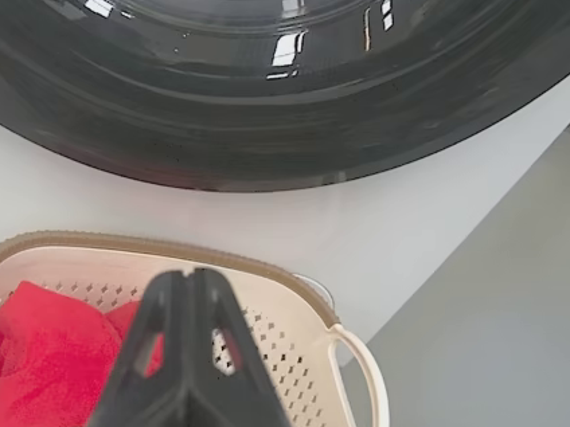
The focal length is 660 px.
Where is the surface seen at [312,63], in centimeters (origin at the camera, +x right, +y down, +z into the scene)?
(1.7, -9.9, 43.7)

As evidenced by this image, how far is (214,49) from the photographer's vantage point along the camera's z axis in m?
0.424

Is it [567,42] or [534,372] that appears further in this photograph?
[534,372]

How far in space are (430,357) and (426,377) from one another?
34mm

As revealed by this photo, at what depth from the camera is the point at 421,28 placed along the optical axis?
0.430m

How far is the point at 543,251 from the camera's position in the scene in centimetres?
111.6

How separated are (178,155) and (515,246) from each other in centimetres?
77.8

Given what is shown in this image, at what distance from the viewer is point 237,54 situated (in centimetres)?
42.9

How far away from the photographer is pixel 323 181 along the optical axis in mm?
466

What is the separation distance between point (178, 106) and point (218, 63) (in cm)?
3.9

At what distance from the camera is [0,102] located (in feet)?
1.317

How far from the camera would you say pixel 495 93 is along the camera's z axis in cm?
42.8

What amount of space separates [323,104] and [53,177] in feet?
0.682

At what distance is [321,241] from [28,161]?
0.788 ft

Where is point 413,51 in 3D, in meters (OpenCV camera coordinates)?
(0.081, -0.104, 0.434)

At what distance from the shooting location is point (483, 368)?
82.8 cm

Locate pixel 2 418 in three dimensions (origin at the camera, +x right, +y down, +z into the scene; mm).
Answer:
(-175, 128, 382)

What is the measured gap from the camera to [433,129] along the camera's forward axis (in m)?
0.439

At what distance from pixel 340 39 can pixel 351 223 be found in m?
0.153
